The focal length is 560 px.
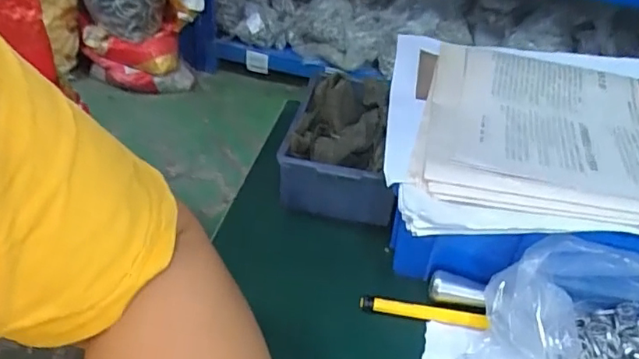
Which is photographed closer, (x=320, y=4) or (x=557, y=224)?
(x=557, y=224)

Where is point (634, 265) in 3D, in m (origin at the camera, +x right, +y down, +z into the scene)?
(0.195, 0.053, 0.325)

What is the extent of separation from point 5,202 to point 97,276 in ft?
0.14

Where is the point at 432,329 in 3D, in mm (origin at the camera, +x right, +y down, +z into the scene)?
(77, 100, 364)

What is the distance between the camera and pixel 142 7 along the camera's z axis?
2516mm

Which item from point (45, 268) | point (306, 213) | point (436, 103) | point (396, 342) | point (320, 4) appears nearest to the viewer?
point (45, 268)

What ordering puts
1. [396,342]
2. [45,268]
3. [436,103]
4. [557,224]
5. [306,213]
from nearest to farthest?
[45,268] < [557,224] < [396,342] < [436,103] < [306,213]

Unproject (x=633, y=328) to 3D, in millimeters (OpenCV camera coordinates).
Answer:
(197, 93, 329)

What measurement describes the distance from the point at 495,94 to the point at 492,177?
102mm

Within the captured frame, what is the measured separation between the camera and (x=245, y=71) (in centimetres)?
256.4

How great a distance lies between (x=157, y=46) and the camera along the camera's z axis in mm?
2493

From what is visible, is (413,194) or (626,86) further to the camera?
(626,86)

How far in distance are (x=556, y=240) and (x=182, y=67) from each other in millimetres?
2350

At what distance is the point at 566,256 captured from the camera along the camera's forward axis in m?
0.33

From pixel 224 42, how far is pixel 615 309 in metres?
2.41

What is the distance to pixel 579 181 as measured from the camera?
32.0cm

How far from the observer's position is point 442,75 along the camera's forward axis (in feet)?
1.41

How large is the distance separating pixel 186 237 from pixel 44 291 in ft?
0.25

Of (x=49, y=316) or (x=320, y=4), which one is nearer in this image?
(x=49, y=316)

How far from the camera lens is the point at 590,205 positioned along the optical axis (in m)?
0.30

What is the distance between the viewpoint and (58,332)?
247 millimetres

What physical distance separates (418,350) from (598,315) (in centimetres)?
11.9

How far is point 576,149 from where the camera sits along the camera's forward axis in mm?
347
